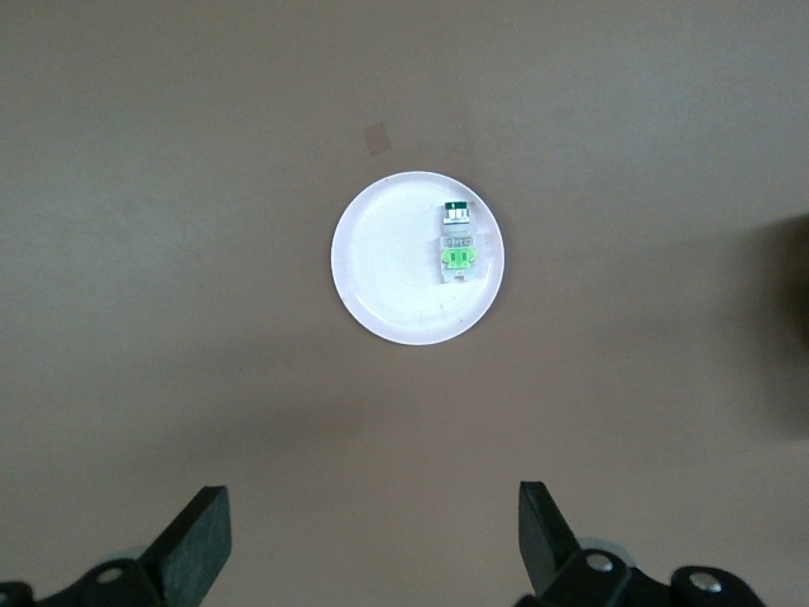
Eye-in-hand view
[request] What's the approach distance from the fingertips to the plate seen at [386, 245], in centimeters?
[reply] 38.4
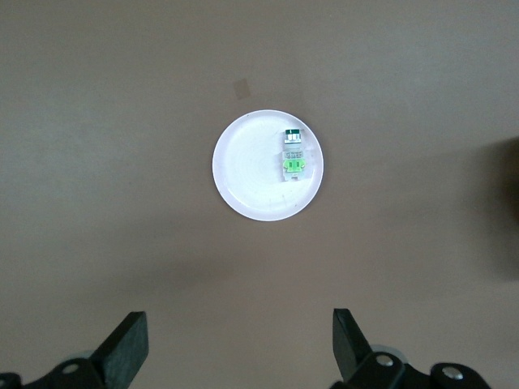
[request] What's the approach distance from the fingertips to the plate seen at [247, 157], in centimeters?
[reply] 38.4
